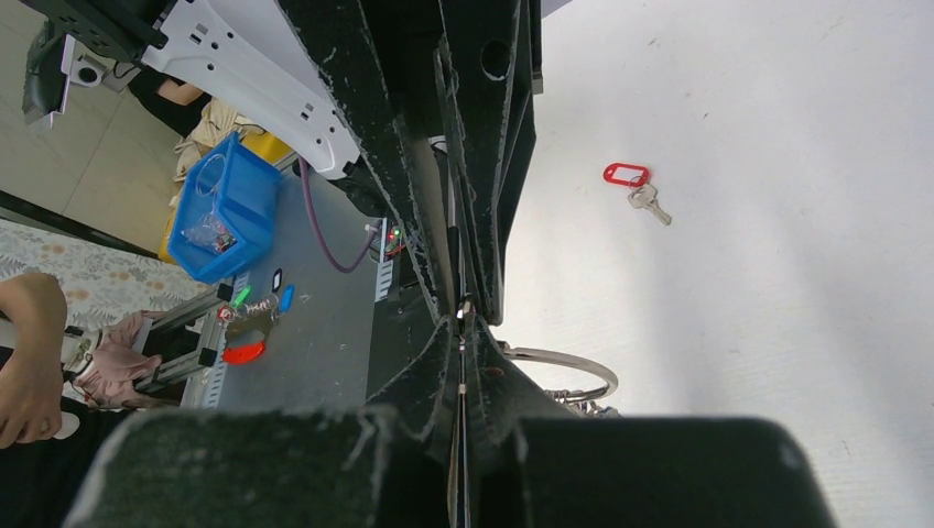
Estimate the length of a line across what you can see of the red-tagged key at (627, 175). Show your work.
Physical size ≈ 4.6 cm
Edges: (604, 172), (648, 178)
Size in the image = sqrt((648 - 604)^2 + (178 - 172)^2) = 44 px
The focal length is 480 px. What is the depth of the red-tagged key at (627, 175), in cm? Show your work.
Depth = focal length * physical size / size in the image = 480 * 4.6 / 44 = 50.2 cm
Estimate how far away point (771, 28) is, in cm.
44.2
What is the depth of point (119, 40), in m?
0.361
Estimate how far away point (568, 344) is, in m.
0.429
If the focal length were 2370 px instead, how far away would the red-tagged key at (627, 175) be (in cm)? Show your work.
Depth = focal length * physical size / size in the image = 2370 * 4.6 / 44 = 247.8 cm
